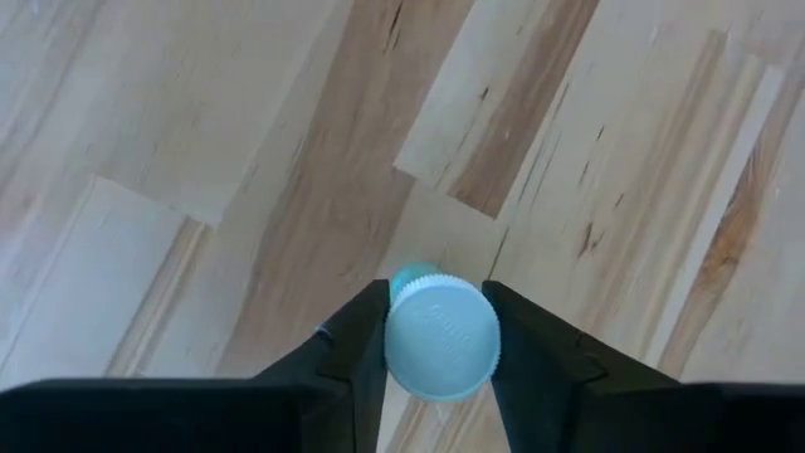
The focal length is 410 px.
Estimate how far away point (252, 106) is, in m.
0.147
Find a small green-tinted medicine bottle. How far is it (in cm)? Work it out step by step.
Pixel: (439, 339)
Endpoints: (442, 272), (442, 402)
Apparent span = 402 - 272 = 130 px
Actual span ≈ 2.8 cm
Distance from the camera = focal length * actual span / apparent span = 410 * 2.8 / 130 = 8.8 cm
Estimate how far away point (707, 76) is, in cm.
17.3
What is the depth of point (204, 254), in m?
0.147
